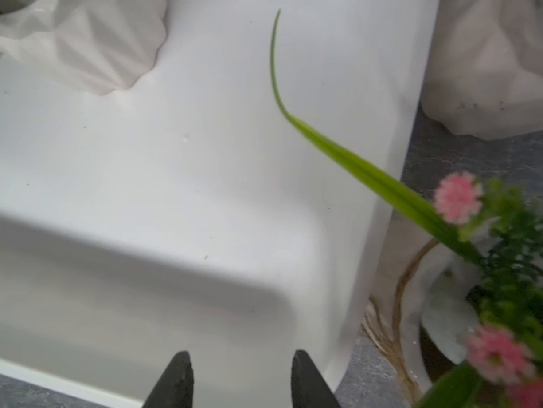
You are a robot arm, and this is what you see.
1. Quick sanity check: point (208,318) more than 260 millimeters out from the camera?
Nope
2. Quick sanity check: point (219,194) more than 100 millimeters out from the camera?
Yep
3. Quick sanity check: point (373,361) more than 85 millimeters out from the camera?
Yep
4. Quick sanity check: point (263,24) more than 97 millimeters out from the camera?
Yep
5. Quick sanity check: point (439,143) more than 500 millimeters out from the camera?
Nope
